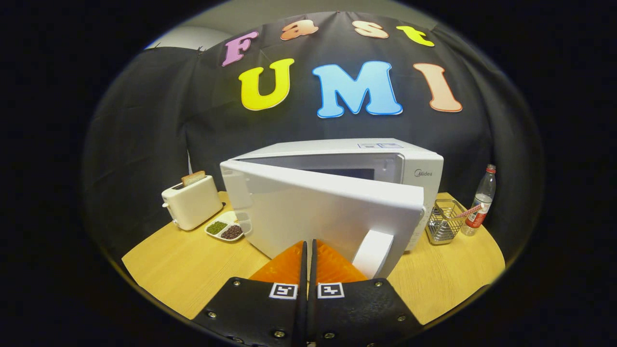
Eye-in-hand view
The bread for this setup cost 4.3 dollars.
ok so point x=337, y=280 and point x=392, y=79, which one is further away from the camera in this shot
Point x=392, y=79 lies farther out.
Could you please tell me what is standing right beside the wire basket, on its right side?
A plastic bottle
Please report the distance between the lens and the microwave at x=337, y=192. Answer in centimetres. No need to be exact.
Roughly 12 cm.
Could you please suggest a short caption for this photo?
Robot gripper at a kitchen-style table
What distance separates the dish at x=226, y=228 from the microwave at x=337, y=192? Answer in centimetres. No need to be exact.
Roughly 44 cm in a straight line.
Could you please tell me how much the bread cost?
The bread cost 4.3 dollars.
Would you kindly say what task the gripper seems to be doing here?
Opening or closing the microwave door
